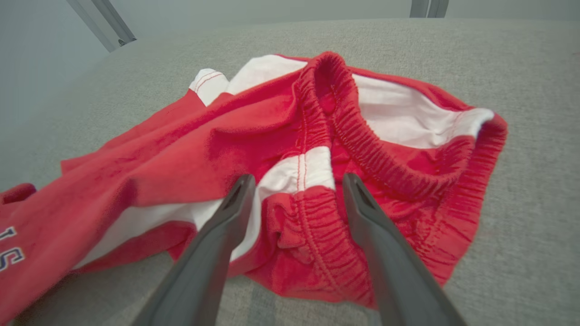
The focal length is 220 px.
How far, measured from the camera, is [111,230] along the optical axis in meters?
0.105

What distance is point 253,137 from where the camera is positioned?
0.110m

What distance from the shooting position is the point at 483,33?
0.210 m

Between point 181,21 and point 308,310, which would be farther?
point 181,21

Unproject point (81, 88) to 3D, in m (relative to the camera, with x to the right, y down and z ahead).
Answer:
(-0.331, -0.118, 0.342)

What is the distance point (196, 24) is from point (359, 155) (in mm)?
809

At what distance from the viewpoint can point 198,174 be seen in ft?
0.303

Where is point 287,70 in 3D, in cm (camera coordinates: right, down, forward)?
(-0.1, -5.9, 14.2)

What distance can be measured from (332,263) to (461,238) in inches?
2.24

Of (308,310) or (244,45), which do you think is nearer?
(308,310)

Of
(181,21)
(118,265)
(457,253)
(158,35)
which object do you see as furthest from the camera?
(181,21)

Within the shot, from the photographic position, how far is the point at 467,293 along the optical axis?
0.098 m

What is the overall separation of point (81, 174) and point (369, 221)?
0.150m

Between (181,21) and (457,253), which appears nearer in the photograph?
(457,253)

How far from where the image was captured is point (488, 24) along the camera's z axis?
223 mm

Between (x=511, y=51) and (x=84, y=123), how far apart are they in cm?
44.7

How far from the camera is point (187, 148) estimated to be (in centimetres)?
9.4

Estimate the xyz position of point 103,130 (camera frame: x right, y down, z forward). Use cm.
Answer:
(-20.5, -3.6, 24.0)

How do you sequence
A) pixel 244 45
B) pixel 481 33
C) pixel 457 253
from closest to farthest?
pixel 457 253 < pixel 481 33 < pixel 244 45

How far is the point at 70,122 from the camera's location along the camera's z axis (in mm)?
275

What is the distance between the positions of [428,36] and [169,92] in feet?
0.931

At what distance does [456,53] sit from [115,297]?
322 mm

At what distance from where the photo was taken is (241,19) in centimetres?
63.8
